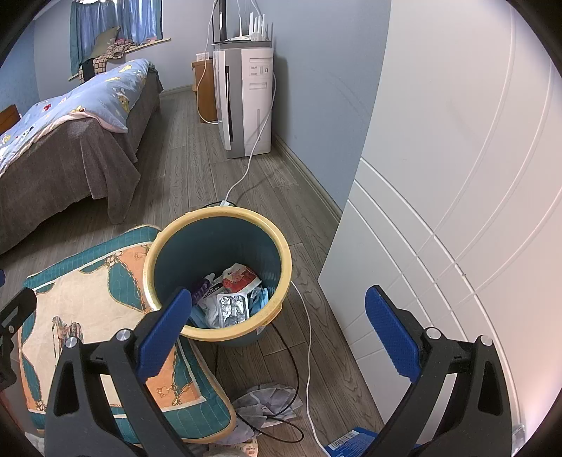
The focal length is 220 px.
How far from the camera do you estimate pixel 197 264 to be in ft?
1.57

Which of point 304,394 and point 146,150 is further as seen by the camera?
point 146,150

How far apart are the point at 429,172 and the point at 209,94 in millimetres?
1559

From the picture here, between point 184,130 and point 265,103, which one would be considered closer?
point 265,103

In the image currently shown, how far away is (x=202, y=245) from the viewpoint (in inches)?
17.87

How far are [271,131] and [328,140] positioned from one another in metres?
0.55

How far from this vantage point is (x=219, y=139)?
123.1 cm

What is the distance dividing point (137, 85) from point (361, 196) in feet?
4.78

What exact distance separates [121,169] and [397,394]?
117.2 cm

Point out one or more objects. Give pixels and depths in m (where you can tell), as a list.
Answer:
- patterned cushion (105, 281): 0.328 m
- foil blister pack (231, 307): 0.445 m
- crumpled grey face mask (261, 400): 0.368 m
- wooden floor (196, 169): 0.997 m
- black cable (297, 377)
- bin (281, 246): 0.370 m

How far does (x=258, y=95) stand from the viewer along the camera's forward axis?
851 mm

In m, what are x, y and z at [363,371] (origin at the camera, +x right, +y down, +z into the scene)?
(0.211, 0.351, 0.424)

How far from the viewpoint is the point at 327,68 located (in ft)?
1.75

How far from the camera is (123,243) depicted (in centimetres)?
37.9

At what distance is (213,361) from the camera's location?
449mm

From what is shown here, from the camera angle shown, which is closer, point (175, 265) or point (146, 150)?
point (175, 265)

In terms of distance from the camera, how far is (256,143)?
1.04 meters

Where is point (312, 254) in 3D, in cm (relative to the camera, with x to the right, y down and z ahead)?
(11.1, 7.9, 68.9)
